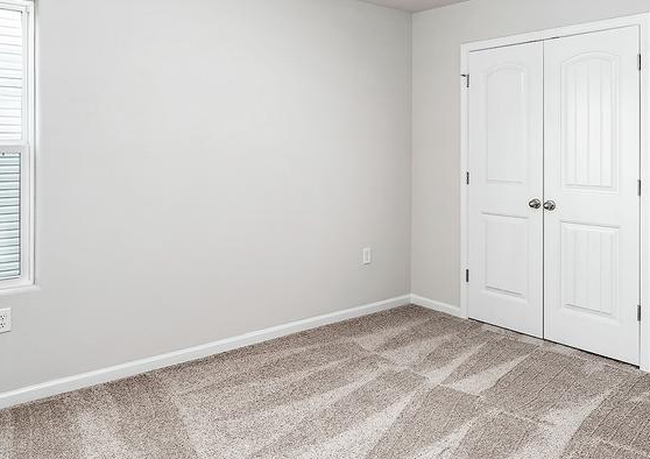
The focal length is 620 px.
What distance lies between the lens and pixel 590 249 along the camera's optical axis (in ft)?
13.4

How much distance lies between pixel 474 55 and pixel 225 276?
8.14 feet

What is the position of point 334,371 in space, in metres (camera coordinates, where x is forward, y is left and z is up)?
(3.74, -0.06, -0.86)

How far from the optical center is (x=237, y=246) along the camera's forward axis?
4107mm

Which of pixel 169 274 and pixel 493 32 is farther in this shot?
pixel 493 32

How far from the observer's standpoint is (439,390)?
344 centimetres

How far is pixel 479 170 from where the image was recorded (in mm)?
4734

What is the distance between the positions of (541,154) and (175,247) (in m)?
2.56

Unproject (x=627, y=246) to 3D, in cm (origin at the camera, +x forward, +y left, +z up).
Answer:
(386, -187, -11)

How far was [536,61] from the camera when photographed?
4295 mm

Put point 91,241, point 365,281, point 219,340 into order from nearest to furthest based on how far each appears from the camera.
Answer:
point 91,241 < point 219,340 < point 365,281

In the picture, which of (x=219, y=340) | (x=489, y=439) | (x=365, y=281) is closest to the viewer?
(x=489, y=439)

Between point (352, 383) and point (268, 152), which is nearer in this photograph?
point (352, 383)

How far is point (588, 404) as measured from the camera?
328 cm

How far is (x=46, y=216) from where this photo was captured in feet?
10.8

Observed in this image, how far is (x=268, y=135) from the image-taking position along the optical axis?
13.9 ft

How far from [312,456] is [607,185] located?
257 cm

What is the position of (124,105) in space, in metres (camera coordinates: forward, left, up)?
(3.53, 1.15, 0.71)

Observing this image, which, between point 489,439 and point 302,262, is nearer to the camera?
point 489,439

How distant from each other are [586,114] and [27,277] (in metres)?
3.51

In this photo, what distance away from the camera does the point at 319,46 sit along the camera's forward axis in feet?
14.8

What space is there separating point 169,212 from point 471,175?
2.34 meters

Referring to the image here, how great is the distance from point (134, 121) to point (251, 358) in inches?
64.0
